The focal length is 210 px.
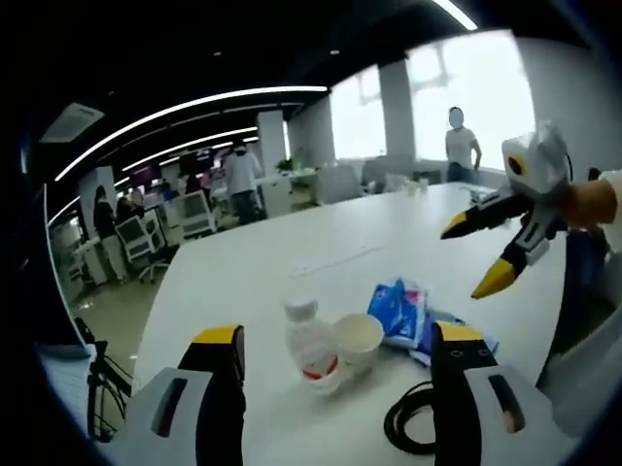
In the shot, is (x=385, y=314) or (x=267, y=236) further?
(x=267, y=236)

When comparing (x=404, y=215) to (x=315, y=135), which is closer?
(x=404, y=215)

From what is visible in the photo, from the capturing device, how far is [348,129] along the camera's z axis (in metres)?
3.72

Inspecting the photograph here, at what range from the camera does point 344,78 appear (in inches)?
126.40

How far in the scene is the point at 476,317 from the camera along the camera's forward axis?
31.9 centimetres

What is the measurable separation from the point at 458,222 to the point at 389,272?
0.989ft

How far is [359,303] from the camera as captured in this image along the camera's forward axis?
16.64 inches

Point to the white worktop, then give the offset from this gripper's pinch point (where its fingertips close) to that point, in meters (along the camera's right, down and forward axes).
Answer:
(292, 252), offset (-0.127, -0.007, 0.546)

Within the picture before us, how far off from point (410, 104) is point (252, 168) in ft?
7.71

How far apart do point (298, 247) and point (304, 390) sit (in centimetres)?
50.8

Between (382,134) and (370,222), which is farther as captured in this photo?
(382,134)

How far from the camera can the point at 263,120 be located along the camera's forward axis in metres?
4.58

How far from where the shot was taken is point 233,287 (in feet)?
1.68

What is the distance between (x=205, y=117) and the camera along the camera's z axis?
3.83 m

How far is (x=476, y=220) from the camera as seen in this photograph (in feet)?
0.71

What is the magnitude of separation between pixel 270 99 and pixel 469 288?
17.727ft

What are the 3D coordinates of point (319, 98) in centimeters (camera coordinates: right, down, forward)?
(-29.7, -341.7, 414.8)

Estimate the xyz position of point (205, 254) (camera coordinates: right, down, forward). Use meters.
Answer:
(-0.511, 0.061, 0.726)
